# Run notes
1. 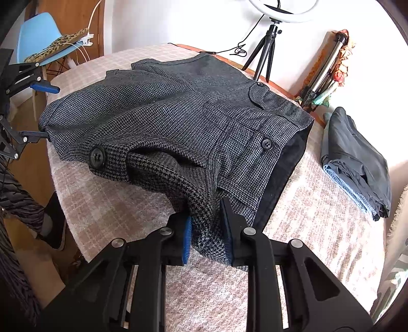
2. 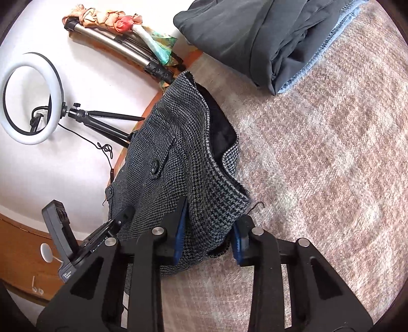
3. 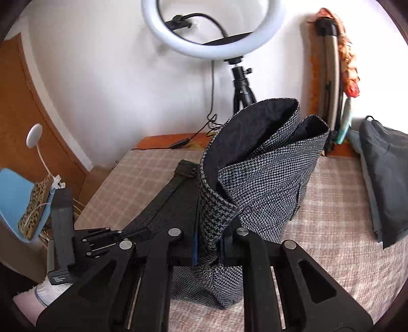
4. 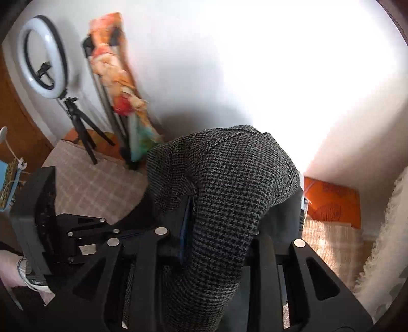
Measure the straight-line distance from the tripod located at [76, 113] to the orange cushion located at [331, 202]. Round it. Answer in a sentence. They're about 64 centimetres apart.
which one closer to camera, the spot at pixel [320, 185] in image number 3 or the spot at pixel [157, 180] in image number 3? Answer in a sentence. It's the spot at pixel [320, 185] in image number 3.
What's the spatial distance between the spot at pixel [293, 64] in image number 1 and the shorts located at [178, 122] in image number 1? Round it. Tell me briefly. Around 49 centimetres, point to point.
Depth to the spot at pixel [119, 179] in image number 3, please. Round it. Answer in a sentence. The depth is 47 centimetres.
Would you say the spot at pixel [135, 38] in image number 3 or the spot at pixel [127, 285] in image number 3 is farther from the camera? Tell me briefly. The spot at pixel [135, 38] in image number 3, by depth.
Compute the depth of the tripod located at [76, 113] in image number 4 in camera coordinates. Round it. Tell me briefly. 30 centimetres from the camera.
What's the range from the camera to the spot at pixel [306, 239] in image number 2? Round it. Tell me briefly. 6 centimetres from the camera.
